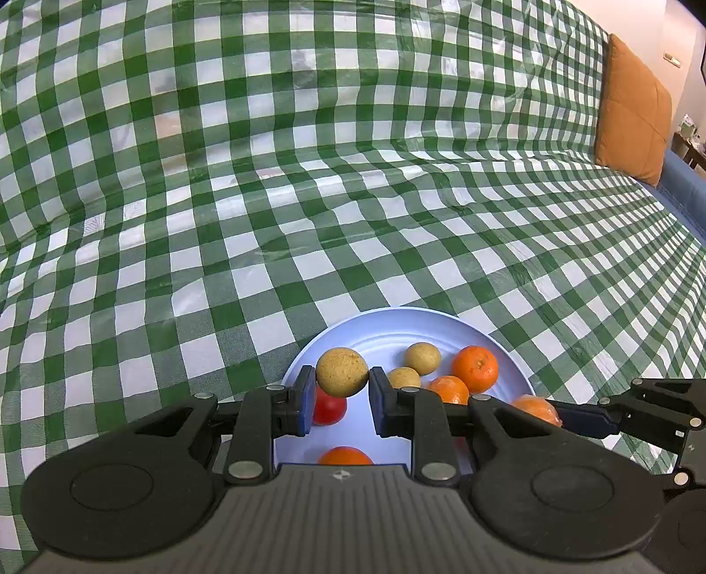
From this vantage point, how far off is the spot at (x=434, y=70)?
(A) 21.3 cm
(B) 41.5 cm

B

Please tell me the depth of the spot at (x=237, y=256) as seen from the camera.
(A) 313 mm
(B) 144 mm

A

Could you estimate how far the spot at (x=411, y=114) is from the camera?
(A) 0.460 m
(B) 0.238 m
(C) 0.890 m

A

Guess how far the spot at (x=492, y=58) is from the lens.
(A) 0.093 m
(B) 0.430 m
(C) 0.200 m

B

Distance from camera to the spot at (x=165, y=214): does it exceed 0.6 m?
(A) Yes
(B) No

B

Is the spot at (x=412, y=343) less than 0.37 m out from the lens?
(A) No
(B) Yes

B

